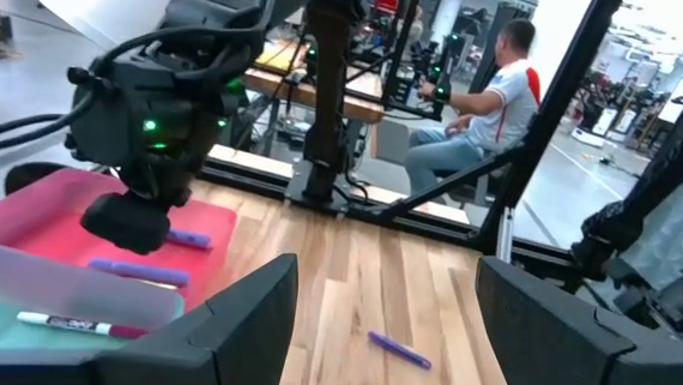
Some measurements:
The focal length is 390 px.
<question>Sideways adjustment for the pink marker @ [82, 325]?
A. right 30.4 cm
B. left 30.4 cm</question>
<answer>B.</answer>
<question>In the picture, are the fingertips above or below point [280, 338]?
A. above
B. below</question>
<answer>A.</answer>
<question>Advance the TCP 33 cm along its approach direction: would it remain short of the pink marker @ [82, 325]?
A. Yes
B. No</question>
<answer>B.</answer>
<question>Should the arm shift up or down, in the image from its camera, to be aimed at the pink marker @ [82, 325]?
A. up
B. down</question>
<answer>B.</answer>
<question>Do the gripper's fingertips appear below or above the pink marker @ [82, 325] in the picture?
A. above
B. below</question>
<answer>A.</answer>
